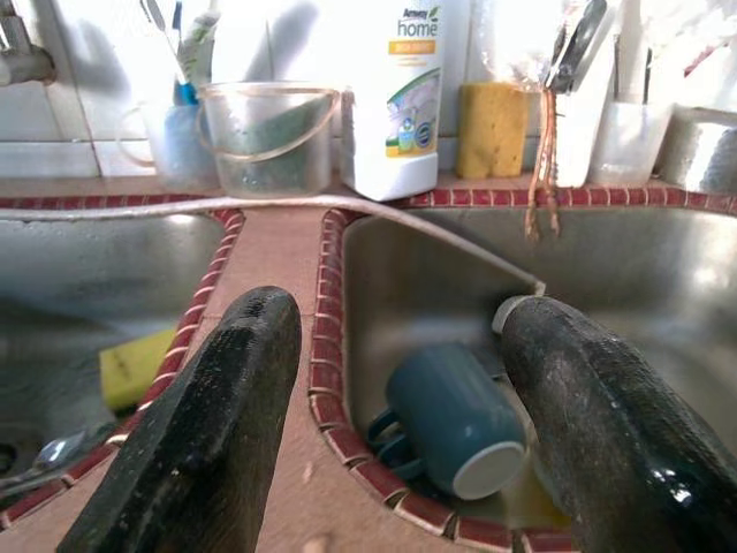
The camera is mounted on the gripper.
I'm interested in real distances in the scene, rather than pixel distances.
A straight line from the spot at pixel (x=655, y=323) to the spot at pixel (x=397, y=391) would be 13 in long.
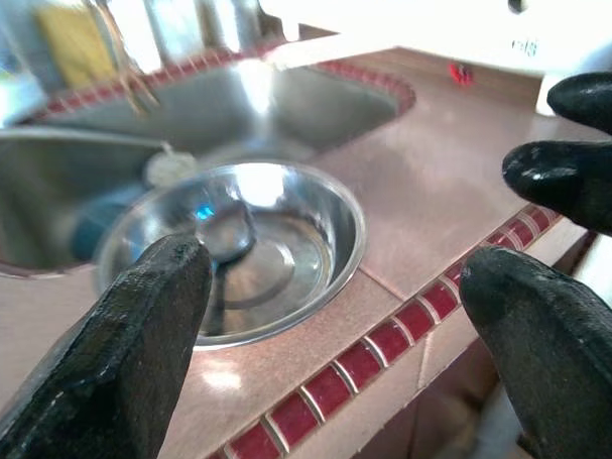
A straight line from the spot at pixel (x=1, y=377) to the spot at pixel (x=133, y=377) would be 8 in long.
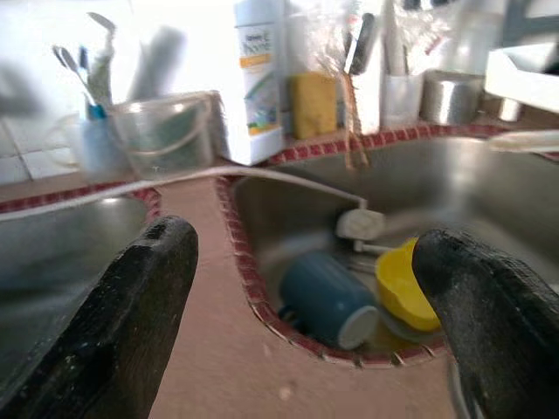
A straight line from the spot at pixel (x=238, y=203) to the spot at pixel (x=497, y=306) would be 15 in long.
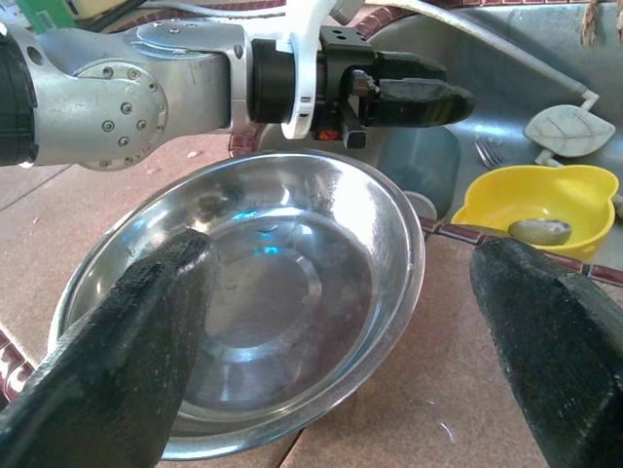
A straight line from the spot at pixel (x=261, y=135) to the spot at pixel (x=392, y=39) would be 9 in long.
